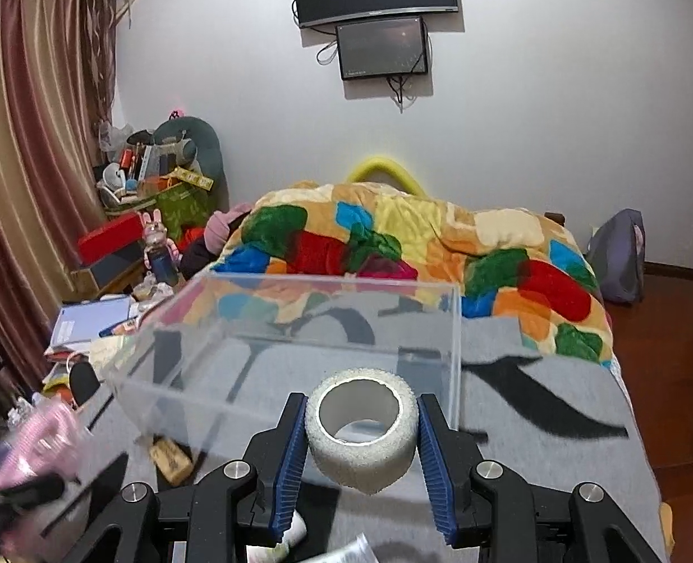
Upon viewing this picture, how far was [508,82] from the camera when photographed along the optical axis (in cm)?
127.4

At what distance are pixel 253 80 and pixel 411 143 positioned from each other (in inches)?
34.47

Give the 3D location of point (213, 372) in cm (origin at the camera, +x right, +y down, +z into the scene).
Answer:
(-13.1, 8.6, 31.4)

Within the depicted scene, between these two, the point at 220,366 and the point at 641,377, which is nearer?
the point at 220,366

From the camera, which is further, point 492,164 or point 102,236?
point 492,164

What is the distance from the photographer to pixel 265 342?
1.146ft

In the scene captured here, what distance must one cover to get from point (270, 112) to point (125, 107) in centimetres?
105.7

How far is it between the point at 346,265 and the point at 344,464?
701 millimetres

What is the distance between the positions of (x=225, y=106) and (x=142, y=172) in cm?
56.4

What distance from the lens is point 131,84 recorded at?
1.604m

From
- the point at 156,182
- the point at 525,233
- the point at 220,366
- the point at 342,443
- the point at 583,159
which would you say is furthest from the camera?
the point at 156,182

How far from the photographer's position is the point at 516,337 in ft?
1.542

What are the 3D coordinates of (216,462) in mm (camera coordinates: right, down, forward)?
(-101, 134, 223)

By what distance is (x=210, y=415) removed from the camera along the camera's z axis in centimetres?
19.2

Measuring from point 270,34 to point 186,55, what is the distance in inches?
20.50

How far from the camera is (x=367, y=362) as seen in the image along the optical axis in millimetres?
310

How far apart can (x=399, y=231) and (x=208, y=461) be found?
28.13 inches

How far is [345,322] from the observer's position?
319 millimetres

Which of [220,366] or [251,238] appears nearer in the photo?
[220,366]

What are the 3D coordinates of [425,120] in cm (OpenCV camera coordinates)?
(36.0, -76.8, 148.5)

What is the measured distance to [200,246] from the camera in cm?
106.9

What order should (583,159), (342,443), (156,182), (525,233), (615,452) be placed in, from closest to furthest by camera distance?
(342,443) → (615,452) → (525,233) → (583,159) → (156,182)

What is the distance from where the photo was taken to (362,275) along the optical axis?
77.2cm
